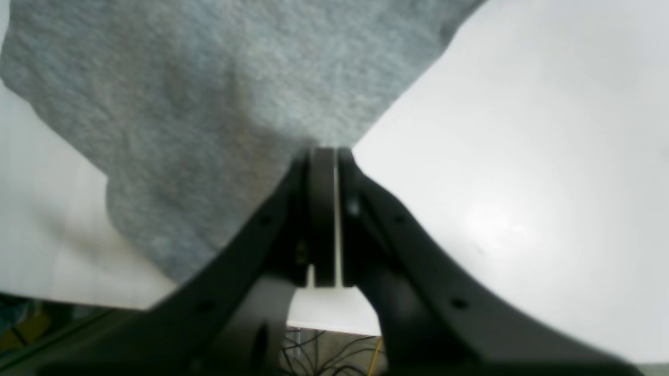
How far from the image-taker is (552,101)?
13.1 centimetres

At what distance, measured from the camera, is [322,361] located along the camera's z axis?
938 millimetres

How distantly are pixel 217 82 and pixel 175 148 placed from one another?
3.4cm

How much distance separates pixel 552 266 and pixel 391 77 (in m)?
0.103

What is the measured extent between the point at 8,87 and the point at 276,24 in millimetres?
139

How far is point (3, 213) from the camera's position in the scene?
0.168 m

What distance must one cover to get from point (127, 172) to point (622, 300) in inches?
8.33

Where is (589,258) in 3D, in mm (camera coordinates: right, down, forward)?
(105, 29, 134)

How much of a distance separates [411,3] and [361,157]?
0.065 meters

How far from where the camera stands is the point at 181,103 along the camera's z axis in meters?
0.142

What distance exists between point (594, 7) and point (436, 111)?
2.80 inches

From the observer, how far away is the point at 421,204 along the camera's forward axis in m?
0.140

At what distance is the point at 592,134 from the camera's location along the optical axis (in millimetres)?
130

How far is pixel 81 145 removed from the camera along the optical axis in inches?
6.16

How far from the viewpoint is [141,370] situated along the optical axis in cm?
4.0

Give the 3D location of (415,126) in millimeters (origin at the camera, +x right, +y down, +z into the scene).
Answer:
(34, -26, 138)

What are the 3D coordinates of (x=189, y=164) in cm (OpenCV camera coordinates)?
(-6.3, -1.0, 14.2)

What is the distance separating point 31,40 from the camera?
15.3 centimetres
